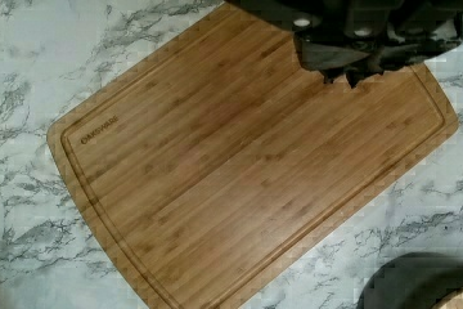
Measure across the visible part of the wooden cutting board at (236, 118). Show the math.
Physical size ≈ 29.3 cm
Edge pixels: (178, 37), (322, 238)
Size in pixels = √((322 - 178)² + (238 - 37)²) = 247 px
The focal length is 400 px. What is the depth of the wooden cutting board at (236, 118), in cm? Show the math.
Depth = focal length · physical size / size in pixels = 400 · 29.3 / 247 = 47.4 cm
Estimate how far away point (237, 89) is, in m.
0.470
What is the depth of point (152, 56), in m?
0.480
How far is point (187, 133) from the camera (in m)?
0.461
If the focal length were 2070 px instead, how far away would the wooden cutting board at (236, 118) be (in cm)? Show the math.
Depth = focal length · physical size / size in pixels = 2070 · 29.3 / 247 = 245.6 cm
